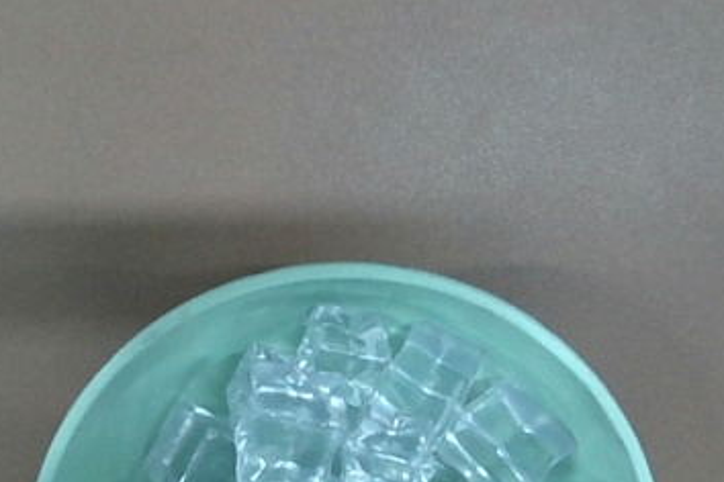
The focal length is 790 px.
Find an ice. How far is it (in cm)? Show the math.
Location: (504, 442)
Edges: (465, 476), (545, 409)
Span in pixels = √((545 - 465)² + (476 - 409)²) = 104 px
Physical span ≈ 2.5 cm
Distance from the camera = focal length × physical span / span in pixels = 790 × 2.5 / 104 = 19.0 cm
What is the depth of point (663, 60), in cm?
20.5
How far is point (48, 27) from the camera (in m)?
0.20
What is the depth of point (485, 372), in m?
0.19
